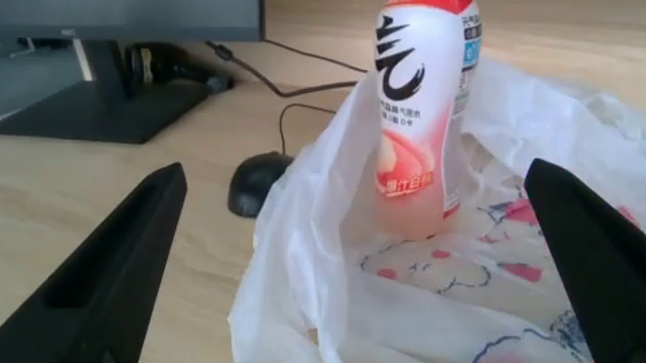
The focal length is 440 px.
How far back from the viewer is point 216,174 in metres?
0.467

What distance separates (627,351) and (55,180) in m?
0.520

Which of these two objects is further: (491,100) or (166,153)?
(166,153)

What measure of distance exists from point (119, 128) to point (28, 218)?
0.186m

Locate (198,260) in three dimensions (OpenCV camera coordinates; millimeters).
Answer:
(-97, 62, 346)

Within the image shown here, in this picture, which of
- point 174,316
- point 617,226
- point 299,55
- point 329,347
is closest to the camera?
point 617,226

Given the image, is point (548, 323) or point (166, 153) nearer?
point (548, 323)

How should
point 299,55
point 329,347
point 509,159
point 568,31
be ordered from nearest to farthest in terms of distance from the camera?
point 329,347
point 509,159
point 568,31
point 299,55

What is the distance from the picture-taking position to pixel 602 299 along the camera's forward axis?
8.7 centimetres

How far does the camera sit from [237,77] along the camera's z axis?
713 millimetres

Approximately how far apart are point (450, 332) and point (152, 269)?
0.213 m

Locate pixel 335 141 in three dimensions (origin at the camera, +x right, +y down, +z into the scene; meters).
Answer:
(0.009, -0.027, 0.305)

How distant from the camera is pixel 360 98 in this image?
0.325m

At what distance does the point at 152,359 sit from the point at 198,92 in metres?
0.462

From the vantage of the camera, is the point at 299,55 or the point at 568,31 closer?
the point at 568,31

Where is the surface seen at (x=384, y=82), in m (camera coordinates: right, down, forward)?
(0.041, -0.066, 0.298)

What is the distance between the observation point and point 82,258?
0.277ft

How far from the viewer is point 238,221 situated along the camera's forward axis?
1.283ft

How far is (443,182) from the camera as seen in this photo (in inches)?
12.78

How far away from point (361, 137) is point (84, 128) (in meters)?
0.414

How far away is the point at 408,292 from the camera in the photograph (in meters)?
0.295

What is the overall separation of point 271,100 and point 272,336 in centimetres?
45.2

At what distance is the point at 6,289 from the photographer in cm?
32.5
